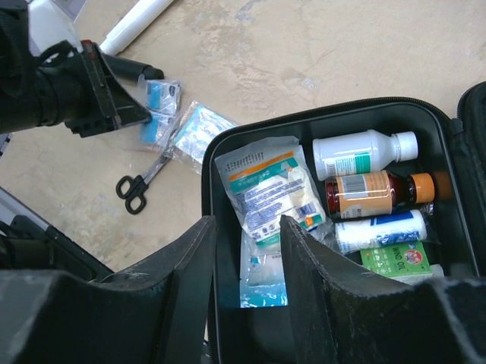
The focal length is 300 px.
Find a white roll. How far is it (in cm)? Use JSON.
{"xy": [380, 230], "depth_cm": 28.5}
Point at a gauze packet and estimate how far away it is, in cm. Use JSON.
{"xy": [270, 186], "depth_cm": 33.4}
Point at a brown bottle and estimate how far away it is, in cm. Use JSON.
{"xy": [376, 192], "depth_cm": 28.3}
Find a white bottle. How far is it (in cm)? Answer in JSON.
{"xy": [364, 152], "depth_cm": 29.4}
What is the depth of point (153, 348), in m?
0.064
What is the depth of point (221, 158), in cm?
31.3
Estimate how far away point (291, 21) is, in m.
0.412
